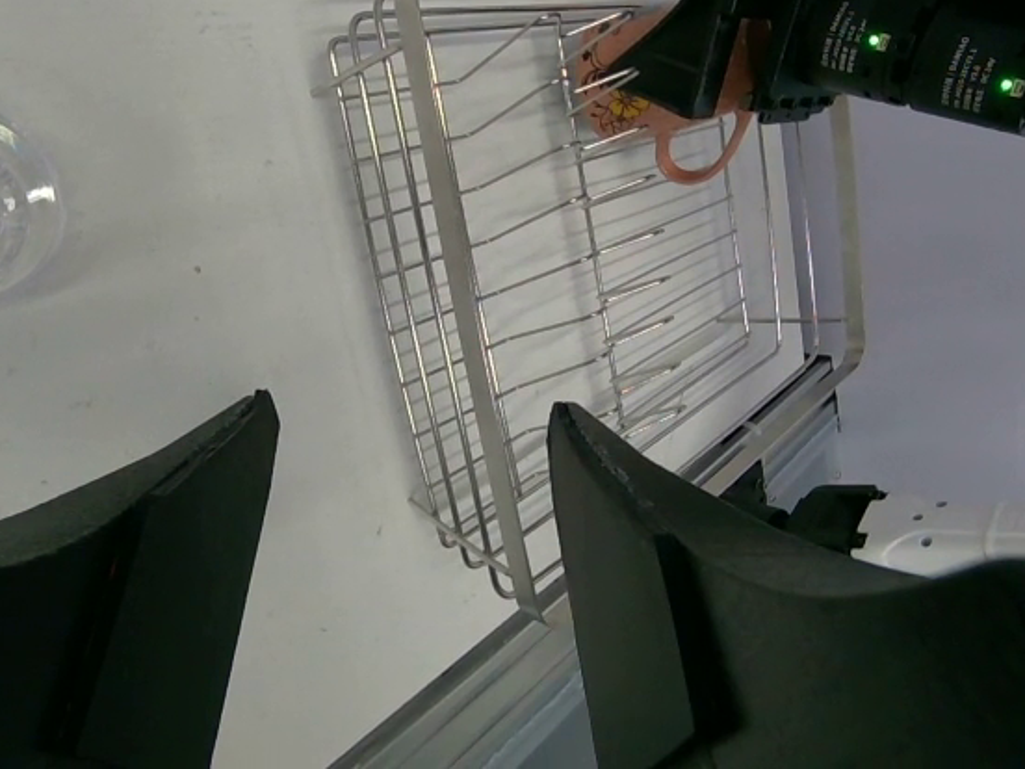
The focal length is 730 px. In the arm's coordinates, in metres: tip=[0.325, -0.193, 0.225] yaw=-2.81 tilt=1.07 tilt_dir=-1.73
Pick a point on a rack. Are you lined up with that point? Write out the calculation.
Rack: pixel (546, 272)
Spot straight below the gripper: (102, 365)
Gap right in the image ≈ 0.276 m
Gap up in the image ≈ 0.057 m
Image right, in the arm's axes = (cos(yaw), sin(yaw)) = (cos(-2.81), sin(-2.81)) = (-0.946, -0.326)
Image up, in the arm's axes = (-sin(yaw), cos(yaw)) = (0.326, -0.946)
Move = gap right × image right + gap up × image up = 0.276 × (-0.946, -0.326) + 0.057 × (0.326, -0.946) = (-0.243, -0.144) m
Goal = tip + move = (0.325, -0.193) + (-0.243, -0.144) = (0.082, -0.337) m
Length of the move = √((-0.243)² + (-0.144)²) = 0.282 m
Lined up (within 0.02 m)? 0.282 ≥ 0.02, so no
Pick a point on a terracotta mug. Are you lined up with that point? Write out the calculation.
Terracotta mug: pixel (617, 110)
Spot straight below the gripper: (102, 365)
Gap right in the image ≈ 0.282 m
Gap up in the image ≈ 0.155 m
Image right, in the arm's axes = (cos(yaw), sin(yaw)) = (cos(-2.81), sin(-2.81)) = (-0.946, -0.326)
Image up, in the arm's axes = (-sin(yaw), cos(yaw)) = (0.326, -0.946)
Move = gap right × image right + gap up × image up = 0.282 × (-0.946, -0.326) + 0.155 × (0.326, -0.946) = (-0.216, -0.239) m
Goal = tip + move = (0.325, -0.193) + (-0.216, -0.239) = (0.109, -0.432) m
Length of the move = √((-0.216)² + (-0.239)²) = 0.322 m
Lined up (within 0.02 m)? 0.322 ≥ 0.02, so no
